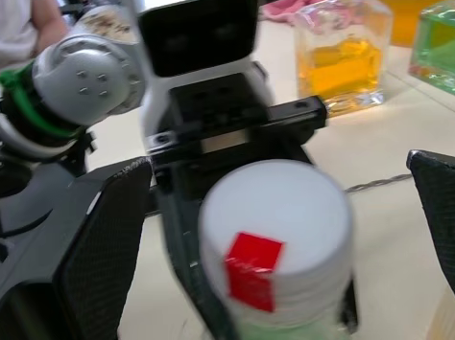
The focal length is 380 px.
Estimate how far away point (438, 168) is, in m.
0.09
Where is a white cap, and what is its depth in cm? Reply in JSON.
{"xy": [284, 202], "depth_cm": 9.1}
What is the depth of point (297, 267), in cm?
8.3
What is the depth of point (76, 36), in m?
0.22
